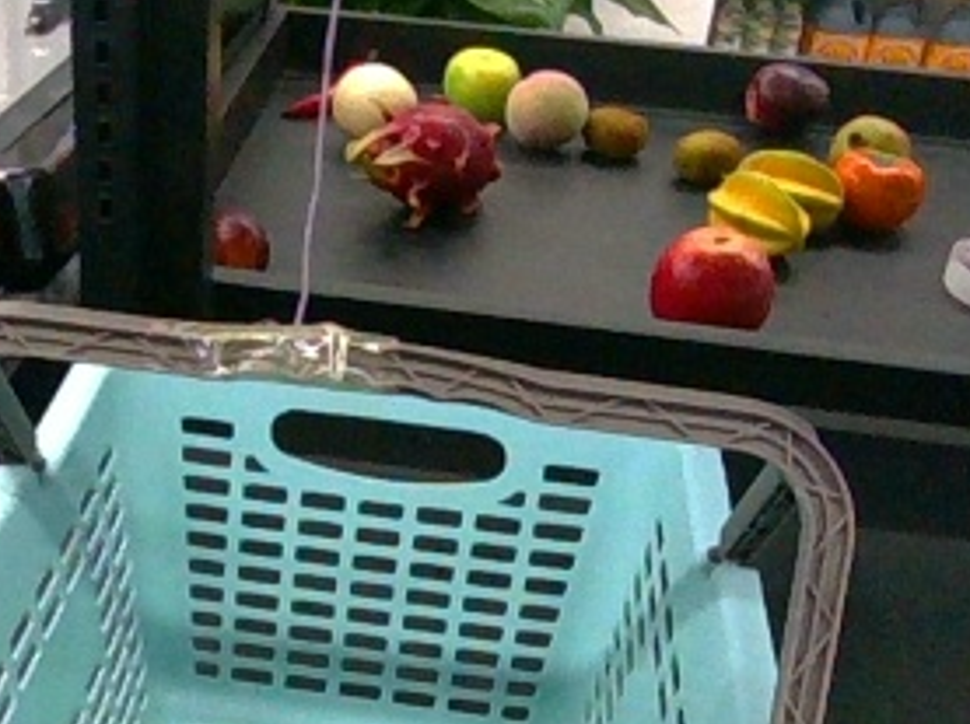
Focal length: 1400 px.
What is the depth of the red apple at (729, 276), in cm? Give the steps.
True size ~ 9.7 cm
Edges: (655, 268), (777, 282)
Size in the image = sqrt((777 - 655)**2 + (282 - 268)**2) = 123 px
Distance from the camera = focal length * true size / size in the image = 1400 * 9.7 / 123 = 110.4 cm
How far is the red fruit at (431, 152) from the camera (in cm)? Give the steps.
True size ~ 11.0 cm
Edges: (401, 116), (477, 207)
Size in the image = sqrt((477 - 401)**2 + (207 - 116)**2) = 119 px
Distance from the camera = focal length * true size / size in the image = 1400 * 11.0 / 119 = 129.4 cm
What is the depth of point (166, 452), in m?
0.67
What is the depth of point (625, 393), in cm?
40.8
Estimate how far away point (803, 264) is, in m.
1.30
